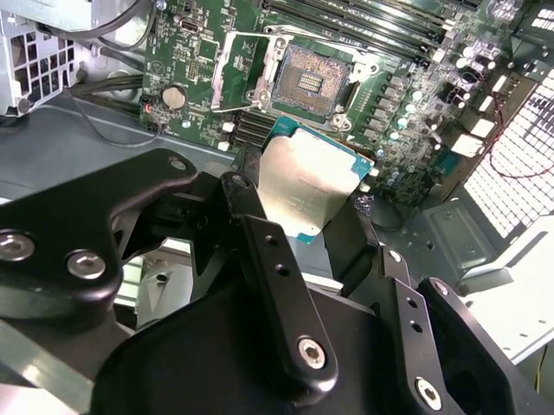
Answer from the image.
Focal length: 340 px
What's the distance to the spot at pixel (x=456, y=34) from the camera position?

about 0.275 metres

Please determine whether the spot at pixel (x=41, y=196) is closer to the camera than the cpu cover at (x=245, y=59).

yes

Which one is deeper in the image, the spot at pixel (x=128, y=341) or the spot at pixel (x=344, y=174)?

the spot at pixel (x=344, y=174)

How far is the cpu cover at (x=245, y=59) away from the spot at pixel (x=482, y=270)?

about 0.251 metres

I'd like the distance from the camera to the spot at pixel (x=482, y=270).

about 0.246 metres

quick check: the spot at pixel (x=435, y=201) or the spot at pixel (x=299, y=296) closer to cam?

the spot at pixel (x=299, y=296)

